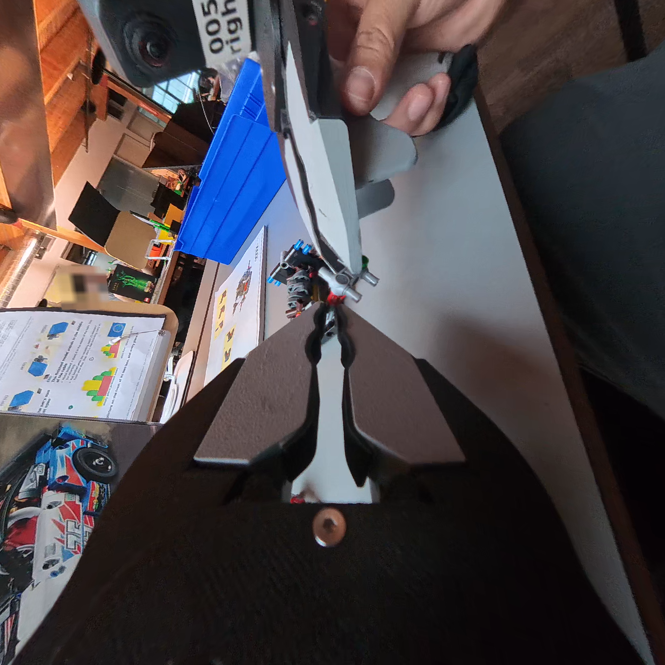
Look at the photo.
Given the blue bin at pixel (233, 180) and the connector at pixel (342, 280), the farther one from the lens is the blue bin.
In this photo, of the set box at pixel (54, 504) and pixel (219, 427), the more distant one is the set box at pixel (54, 504).
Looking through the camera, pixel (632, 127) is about 0.196 metres away.
